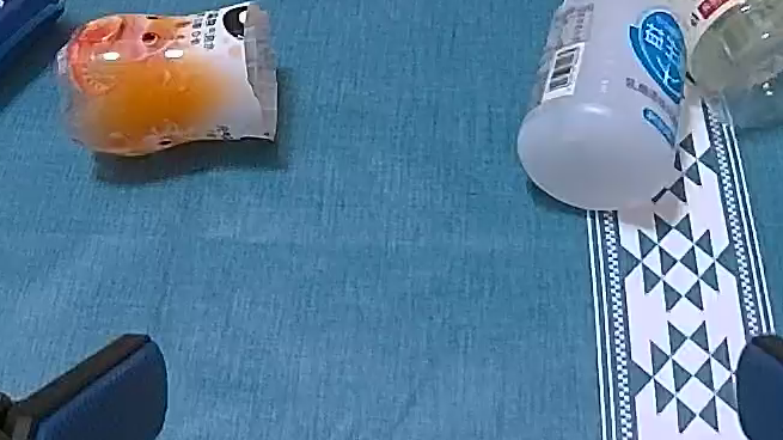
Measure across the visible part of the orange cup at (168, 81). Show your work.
Physical size ≈ 5.4 cm
Endpoints: (162, 15), (174, 148)
Size in pixels = √((174 − 162)² + (148 − 15)²) = 134 px
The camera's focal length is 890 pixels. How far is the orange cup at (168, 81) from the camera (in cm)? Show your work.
Distance = focal length × physical size / size in pixels = 890 × 5.4 / 134 = 35.9 cm
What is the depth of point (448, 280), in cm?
33.9
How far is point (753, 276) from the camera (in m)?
0.34
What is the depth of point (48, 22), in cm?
41.9
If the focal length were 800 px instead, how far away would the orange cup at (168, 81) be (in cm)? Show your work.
Distance = focal length × physical size / size in pixels = 800 × 5.4 / 134 = 32.2 cm
